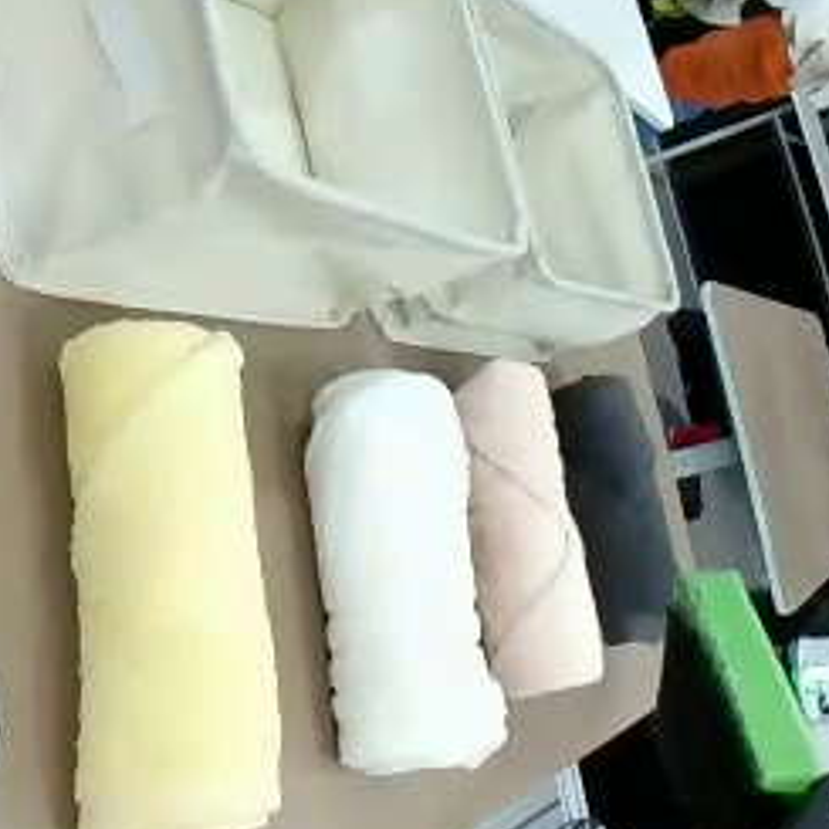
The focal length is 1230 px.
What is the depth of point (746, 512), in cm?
202.9
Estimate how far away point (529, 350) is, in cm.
94.6
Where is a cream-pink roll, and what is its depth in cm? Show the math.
Position in the image: (532, 600)
Edges: (484, 366), (553, 687)
Apparent size = √((553 − 484)² + (687 − 366)²) = 328 px
Physical size ≈ 20.9 cm
Depth = focal length × physical size ÷ apparent size = 1230 × 20.9 ÷ 328 = 78.4 cm
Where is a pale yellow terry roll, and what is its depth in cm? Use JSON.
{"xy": [181, 702], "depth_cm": 43.4}
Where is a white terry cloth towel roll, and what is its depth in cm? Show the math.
Position in the image: (421, 702)
Edges: (377, 370), (427, 766)
Apparent size = √((427 − 377)² + (766 − 370)²) = 399 px
Physical size ≈ 20.3 cm
Depth = focal length × physical size ÷ apparent size = 1230 × 20.3 ÷ 399 = 62.6 cm
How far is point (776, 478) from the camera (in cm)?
210.1
